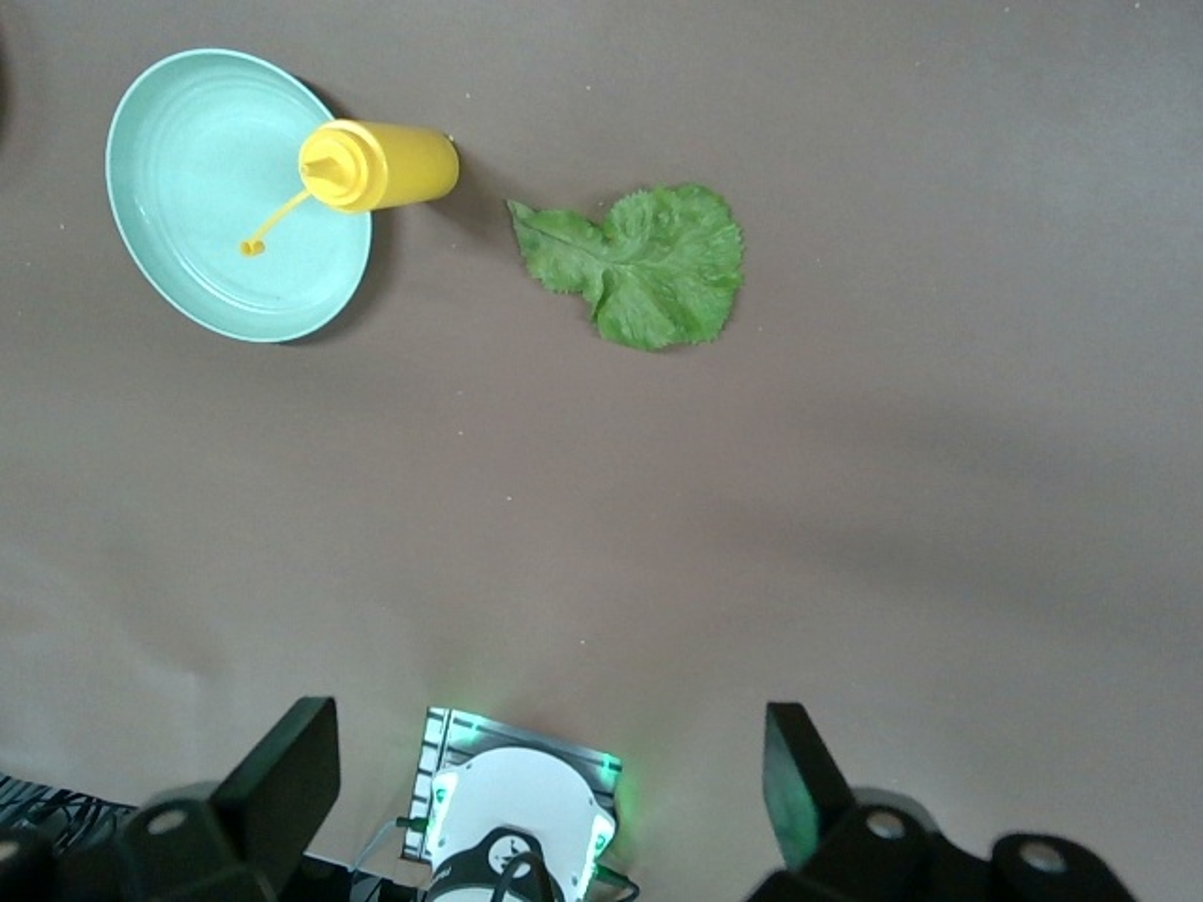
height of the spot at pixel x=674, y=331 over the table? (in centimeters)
It's 1.6 cm up.
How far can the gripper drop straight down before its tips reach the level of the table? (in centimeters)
The tips are 40.3 cm up.
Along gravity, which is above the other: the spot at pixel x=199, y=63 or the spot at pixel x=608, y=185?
The spot at pixel x=199, y=63 is higher.
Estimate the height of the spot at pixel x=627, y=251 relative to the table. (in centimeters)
Its height is 1.6 cm.
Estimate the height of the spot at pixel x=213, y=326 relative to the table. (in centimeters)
Its height is 2.5 cm.
